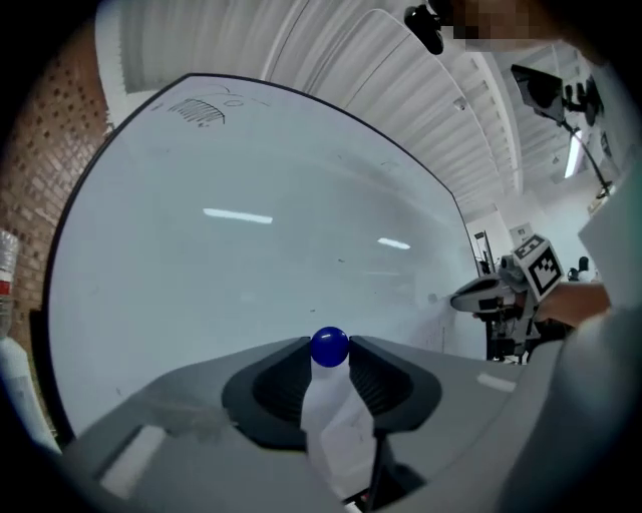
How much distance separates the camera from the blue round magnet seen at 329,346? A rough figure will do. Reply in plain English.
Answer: The blue round magnet seen at 329,346 sits 11 cm from the camera.
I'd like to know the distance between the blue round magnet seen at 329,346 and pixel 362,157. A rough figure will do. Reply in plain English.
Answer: The distance of the blue round magnet seen at 329,346 from pixel 362,157 is about 34 cm.
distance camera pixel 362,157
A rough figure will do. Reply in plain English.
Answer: The scene depth at pixel 362,157 is 28 cm.
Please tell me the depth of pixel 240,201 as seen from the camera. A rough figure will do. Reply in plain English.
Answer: Pixel 240,201 has a depth from the camera of 14 cm.
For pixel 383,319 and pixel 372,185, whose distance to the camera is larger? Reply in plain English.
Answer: As for pixel 383,319 and pixel 372,185, the farther away is pixel 372,185.
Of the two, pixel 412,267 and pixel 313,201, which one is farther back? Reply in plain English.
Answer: In terms of distance to the camera, between pixel 412,267 and pixel 313,201 the larger belongs to pixel 412,267.
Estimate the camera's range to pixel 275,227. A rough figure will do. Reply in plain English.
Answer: Judging by eye, pixel 275,227 is 15 cm from the camera.
